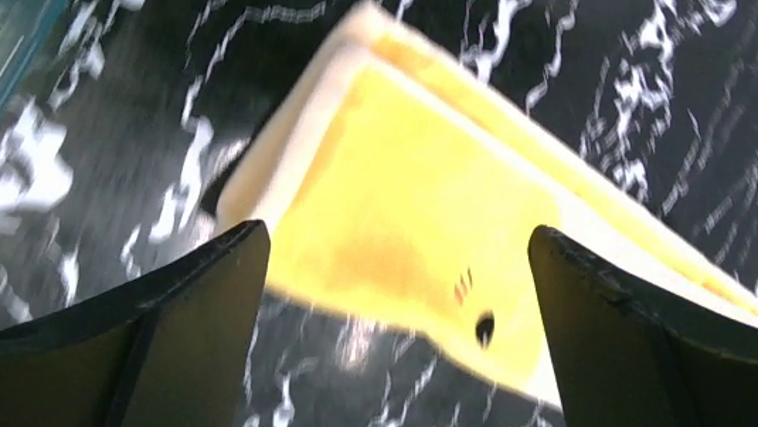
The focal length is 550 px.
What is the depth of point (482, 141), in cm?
27.0
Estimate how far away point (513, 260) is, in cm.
30.1
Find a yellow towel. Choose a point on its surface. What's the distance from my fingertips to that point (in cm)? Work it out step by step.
Where the fingertips would meet: pixel (398, 237), depth ≈ 14.9 cm
Yellow towel: pixel (398, 182), depth ≈ 25.2 cm
Ahead = object depth - fingertip depth = 25.2 - 14.9 = 10.3 cm
Right of the fingertips ≈ -0.1 cm
Down from the fingertips ≈ -1.2 cm
Total distance = √(ahead² + right² + down²) = √(10.3² + (-0.1)² + (-1.2)²) = 10.4 cm
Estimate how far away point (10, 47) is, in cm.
18.8
